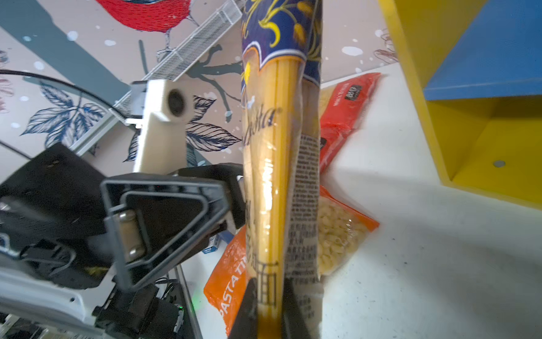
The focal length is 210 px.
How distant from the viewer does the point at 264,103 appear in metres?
0.078

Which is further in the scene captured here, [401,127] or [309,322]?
[401,127]

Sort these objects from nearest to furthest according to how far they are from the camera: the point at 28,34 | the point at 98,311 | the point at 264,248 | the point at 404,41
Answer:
the point at 264,248, the point at 404,41, the point at 98,311, the point at 28,34

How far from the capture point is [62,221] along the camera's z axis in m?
0.172

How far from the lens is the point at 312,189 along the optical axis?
87 millimetres

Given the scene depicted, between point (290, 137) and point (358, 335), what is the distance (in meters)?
0.255

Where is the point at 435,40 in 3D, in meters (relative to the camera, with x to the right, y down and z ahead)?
(0.150, -0.110, 0.189)

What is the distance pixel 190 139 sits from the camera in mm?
696

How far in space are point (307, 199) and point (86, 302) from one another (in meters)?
0.409

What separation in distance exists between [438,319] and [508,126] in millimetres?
231

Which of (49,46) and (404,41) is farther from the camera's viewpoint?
(49,46)

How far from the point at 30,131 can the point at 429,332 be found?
83.4cm

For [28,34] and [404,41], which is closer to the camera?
[404,41]

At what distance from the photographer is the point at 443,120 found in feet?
0.726

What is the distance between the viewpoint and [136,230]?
0.129 metres

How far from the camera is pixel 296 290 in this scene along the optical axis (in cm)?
8.2

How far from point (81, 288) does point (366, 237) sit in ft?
1.125

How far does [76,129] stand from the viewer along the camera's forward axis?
0.543 meters

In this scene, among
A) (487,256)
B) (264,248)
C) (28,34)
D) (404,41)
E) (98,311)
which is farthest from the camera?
(28,34)

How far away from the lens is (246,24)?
0.091m

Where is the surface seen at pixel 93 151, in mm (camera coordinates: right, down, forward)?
(-490, -48, 565)

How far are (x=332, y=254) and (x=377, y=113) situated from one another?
0.306 metres

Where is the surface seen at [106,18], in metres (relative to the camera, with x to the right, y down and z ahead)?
(-0.439, -0.377, 0.547)
